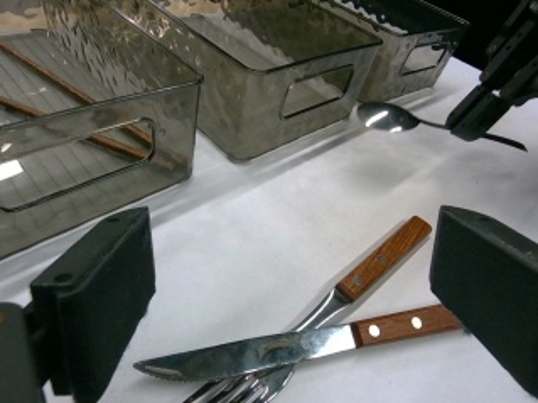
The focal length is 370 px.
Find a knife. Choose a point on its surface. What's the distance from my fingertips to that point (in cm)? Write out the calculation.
Where the fingertips would meet: at (295, 225), depth ≈ 11.4 cm
Knife: at (243, 356), depth ≈ 17.0 cm
Ahead = object depth - fingertip depth = 17.0 - 11.4 = 5.6 cm
Right of the fingertips ≈ -1.9 cm
Down from the fingertips ≈ 6.5 cm
Distance = √(ahead² + right² + down²) = √(5.6² + (-1.9)² + 6.5²) = 8.8 cm
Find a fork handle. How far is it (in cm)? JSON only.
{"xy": [402, 241], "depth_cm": 23.9}
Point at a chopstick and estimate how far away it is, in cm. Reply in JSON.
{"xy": [5, 102], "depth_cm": 26.5}
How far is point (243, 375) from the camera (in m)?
0.168
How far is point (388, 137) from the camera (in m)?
0.350
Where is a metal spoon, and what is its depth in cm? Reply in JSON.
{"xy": [381, 115], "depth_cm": 27.3}
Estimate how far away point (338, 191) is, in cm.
28.0
